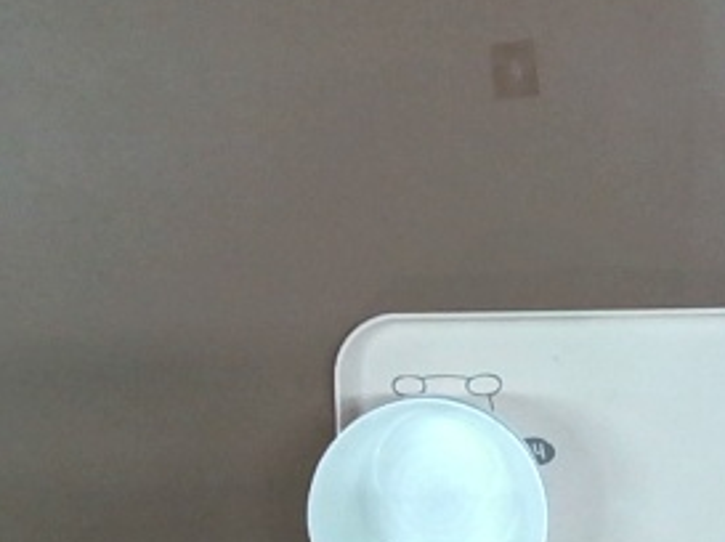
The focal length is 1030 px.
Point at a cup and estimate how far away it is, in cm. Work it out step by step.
Position in the image: (428, 506)
Edges: (309, 516), (545, 516)
Apparent size = 545 - 309 = 236 px
Physical size: about 11.8 cm
Depth = focal length * physical size / apparent size = 1030 * 11.8 / 236 = 51.5 cm
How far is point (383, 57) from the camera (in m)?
0.55
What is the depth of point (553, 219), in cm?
55.5
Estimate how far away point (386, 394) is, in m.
0.56
